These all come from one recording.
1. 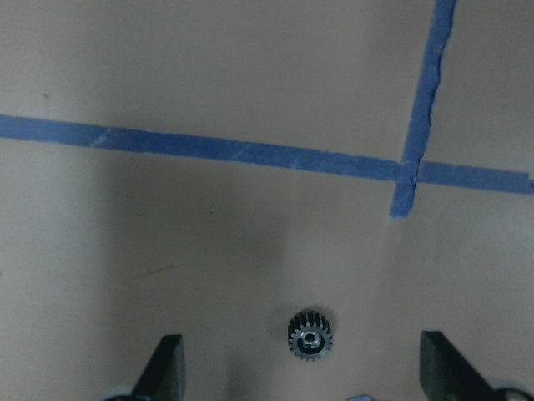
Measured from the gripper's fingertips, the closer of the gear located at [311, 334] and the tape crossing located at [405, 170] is the gear.
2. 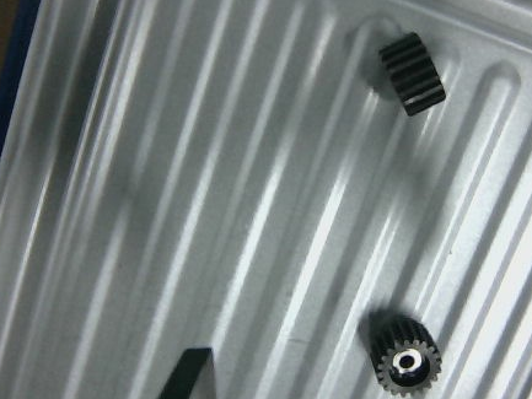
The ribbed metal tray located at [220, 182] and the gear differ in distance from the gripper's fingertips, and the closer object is the gear.
